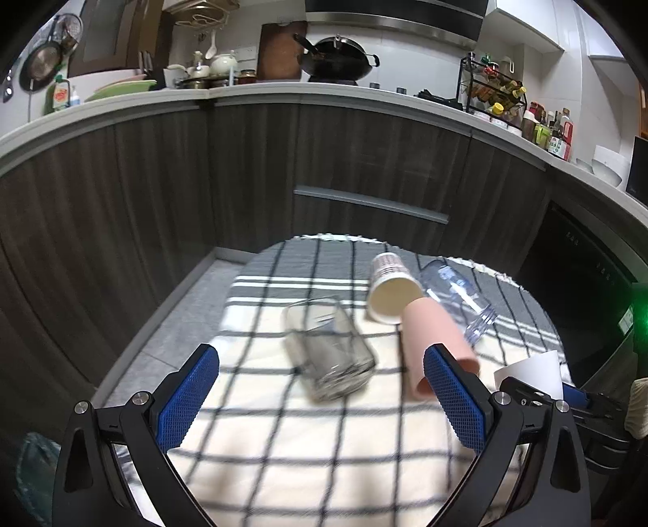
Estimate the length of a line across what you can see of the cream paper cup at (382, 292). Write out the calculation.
Physical size ≈ 6.7 cm
Edges: (366, 305), (409, 272)
Size in pixels = √((409 − 366)² + (305 − 272)²) = 54 px
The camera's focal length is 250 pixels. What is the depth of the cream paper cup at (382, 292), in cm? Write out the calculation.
Depth = focal length × physical size / size in pixels = 250 × 6.7 / 54 = 31.0 cm
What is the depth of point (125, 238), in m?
0.56
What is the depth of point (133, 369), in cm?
64.4
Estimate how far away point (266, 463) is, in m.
0.17
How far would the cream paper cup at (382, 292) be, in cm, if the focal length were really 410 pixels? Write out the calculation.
Depth = focal length × physical size / size in pixels = 410 × 6.7 / 54 = 50.9 cm
